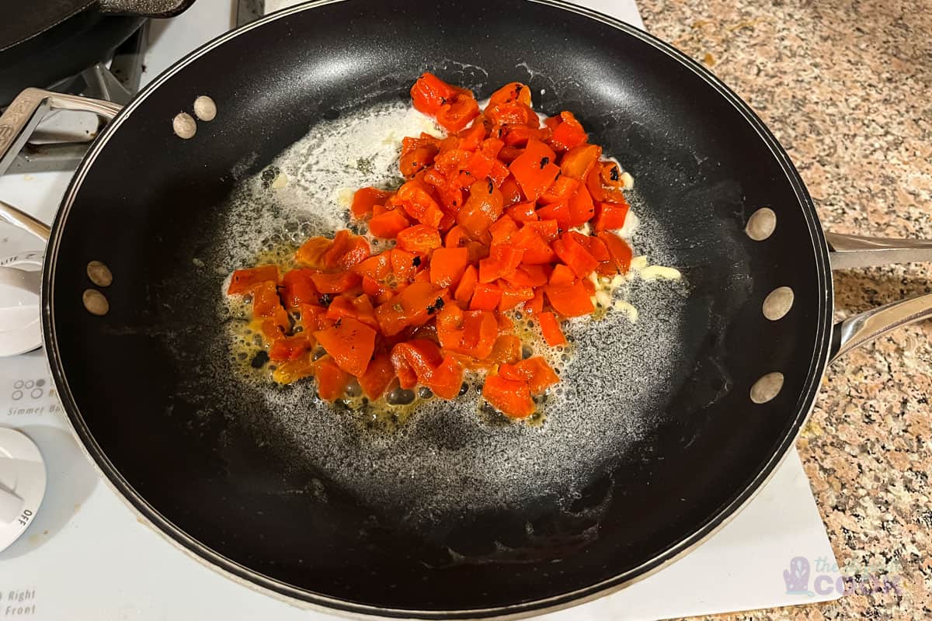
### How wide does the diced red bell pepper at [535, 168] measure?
2cm.

